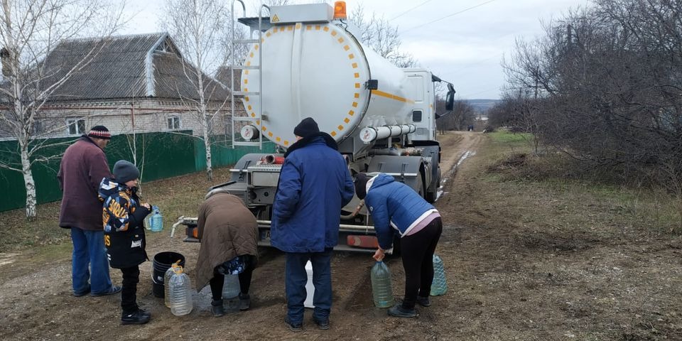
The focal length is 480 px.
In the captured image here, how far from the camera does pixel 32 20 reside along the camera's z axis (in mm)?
9008

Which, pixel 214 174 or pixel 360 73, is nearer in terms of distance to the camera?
pixel 360 73

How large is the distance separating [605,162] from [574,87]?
1983 millimetres

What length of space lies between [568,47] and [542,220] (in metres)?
10.4

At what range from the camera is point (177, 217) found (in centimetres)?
980

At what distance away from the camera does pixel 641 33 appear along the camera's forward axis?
434 inches

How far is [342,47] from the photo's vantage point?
582cm

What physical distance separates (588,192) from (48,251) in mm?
10580

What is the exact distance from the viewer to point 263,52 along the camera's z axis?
6066mm

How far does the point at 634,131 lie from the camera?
35.8 ft

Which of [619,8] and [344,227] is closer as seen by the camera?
[344,227]

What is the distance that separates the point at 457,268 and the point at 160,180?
12.0m

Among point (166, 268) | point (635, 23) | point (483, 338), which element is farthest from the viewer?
point (635, 23)

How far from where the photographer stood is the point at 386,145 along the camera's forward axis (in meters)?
7.76

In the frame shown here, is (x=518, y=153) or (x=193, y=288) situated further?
(x=518, y=153)

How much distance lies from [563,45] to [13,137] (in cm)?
1907

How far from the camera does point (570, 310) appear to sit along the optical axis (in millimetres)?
4512

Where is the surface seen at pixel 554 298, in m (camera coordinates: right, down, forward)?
(2.12, 1.28, 4.82)

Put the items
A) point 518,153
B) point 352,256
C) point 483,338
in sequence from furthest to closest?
point 518,153 > point 352,256 > point 483,338

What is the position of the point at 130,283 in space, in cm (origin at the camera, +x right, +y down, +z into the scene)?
(-193, 104, 443)

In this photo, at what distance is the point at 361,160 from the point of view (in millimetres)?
6773

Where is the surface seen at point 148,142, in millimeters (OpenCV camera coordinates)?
(-6016, -879, 15164)

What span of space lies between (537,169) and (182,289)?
11.7m
